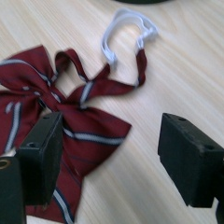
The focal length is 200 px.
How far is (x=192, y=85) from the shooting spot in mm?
187

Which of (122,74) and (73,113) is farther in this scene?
(122,74)

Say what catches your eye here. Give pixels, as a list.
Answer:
- bow tie [34,112]

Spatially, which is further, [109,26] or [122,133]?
[109,26]

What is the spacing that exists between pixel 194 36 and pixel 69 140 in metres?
0.155

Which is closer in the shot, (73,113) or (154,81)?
(73,113)

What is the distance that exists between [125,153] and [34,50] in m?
0.131

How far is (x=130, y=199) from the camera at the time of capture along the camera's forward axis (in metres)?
0.153

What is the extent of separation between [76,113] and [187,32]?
13.6cm

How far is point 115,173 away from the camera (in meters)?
0.159

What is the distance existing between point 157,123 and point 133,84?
39mm

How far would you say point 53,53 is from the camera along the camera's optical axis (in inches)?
7.72

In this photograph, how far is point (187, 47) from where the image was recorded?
0.656 feet

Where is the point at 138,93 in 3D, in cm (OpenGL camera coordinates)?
(2.3, 1.6, -18.3)

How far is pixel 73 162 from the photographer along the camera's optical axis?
151mm

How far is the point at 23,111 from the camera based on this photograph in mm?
166

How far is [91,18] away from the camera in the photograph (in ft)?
0.693

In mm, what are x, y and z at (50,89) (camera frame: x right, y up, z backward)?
(-52, 19, -167)
